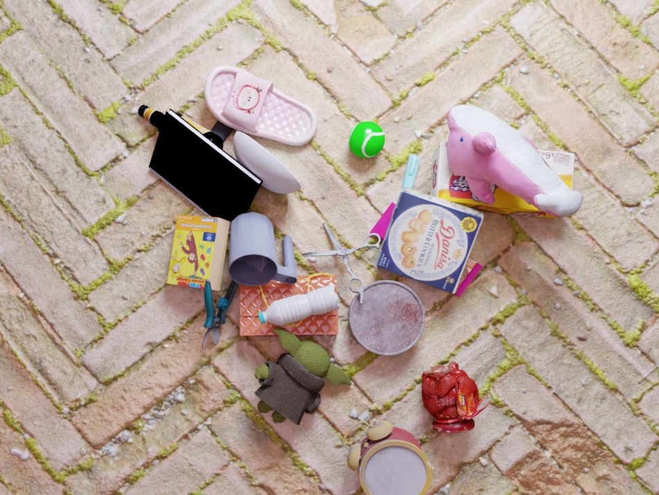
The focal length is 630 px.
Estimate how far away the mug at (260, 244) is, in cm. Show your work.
Opposite edges: (254, 212), (254, 286)
Physical span across the view ≈ 13.0 cm
Span in the image = 286 − 212 = 74 px
Depth = focal length × physical span / span in the image = 630 × 13.0 / 74 = 110.7 cm
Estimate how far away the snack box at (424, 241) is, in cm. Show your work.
Opposite edges: (388, 224), (471, 250)
Physical span across the view ≈ 15.0 cm
Span in the image = √((471 − 388)² + (250 − 224)²) = 87 px
Depth = focal length × physical span / span in the image = 630 × 15.0 / 87 = 108.6 cm
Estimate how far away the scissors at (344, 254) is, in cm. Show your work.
Opposite edges: (322, 223), (381, 241)
Physical span across the view ≈ 10.9 cm
Span in the image = √((381 − 322)² + (241 − 223)²) = 62 px
Depth = focal length × physical span / span in the image = 630 × 10.9 / 62 = 110.8 cm
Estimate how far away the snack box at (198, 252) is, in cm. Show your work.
Opposite edges: (203, 216), (193, 287)
Physical span across the view ≈ 13.0 cm
Span in the image = √((203 − 193)² + (287 − 216)²) = 72 px
Depth = focal length × physical span / span in the image = 630 × 13.0 / 72 = 113.8 cm
